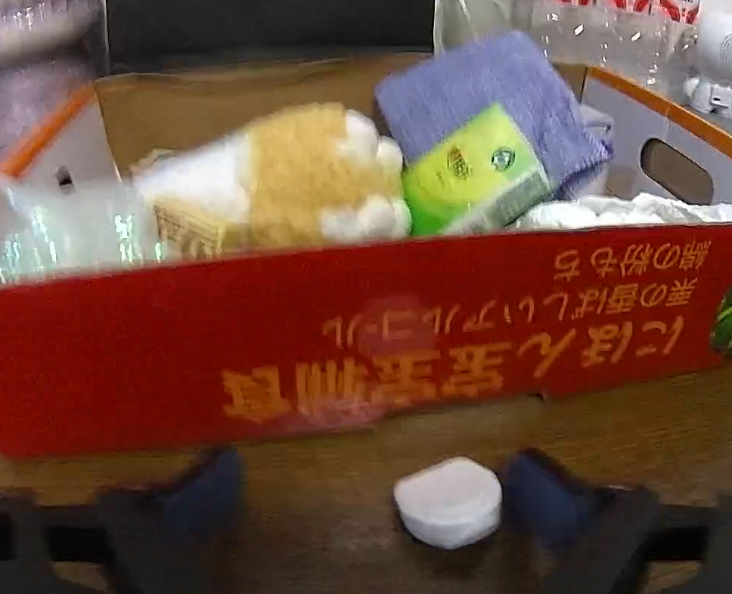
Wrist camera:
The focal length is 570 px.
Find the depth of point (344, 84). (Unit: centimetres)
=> 32.5 cm
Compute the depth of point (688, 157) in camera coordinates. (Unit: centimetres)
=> 26.1 cm
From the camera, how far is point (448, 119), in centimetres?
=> 27.8 cm
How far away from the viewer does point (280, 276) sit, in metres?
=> 0.132 m
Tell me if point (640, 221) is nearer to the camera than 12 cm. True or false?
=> false
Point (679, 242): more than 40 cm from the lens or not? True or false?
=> false
